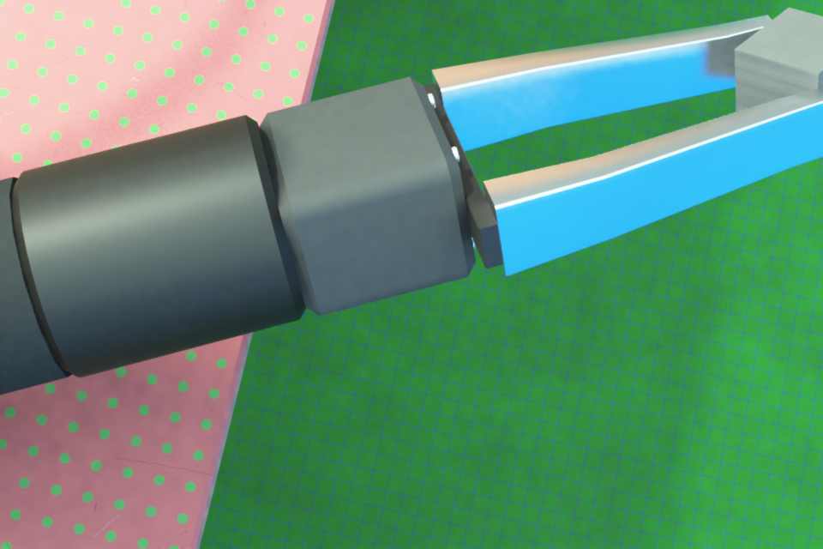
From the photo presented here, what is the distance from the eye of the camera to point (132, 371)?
0.536m

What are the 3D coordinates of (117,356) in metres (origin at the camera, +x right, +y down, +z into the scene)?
(-0.090, 0.025, 0.434)

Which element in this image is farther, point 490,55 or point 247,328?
point 490,55

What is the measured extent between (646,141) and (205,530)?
77.4cm

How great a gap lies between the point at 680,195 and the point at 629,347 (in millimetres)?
766

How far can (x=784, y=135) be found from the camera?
43.6 centimetres

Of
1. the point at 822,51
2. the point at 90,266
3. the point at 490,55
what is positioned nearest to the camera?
the point at 90,266

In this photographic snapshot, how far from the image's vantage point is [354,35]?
48.00 inches

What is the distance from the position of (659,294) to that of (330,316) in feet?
0.918

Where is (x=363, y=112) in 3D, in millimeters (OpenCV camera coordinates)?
(-15, -51, 449)

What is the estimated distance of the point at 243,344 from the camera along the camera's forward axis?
543 mm

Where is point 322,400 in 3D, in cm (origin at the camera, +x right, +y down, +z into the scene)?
(-7.3, 10.3, 115.5)

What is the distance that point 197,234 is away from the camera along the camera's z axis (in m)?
0.417

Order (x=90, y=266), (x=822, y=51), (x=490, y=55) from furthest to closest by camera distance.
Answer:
(x=490, y=55), (x=822, y=51), (x=90, y=266)

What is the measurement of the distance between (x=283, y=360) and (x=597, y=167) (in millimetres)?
759

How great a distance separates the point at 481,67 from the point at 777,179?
0.807 metres

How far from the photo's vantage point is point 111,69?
21.97 inches

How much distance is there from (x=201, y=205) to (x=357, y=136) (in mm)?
54

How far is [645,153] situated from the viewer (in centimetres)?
42.6

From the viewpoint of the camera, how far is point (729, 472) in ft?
3.857

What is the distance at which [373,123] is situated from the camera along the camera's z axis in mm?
443
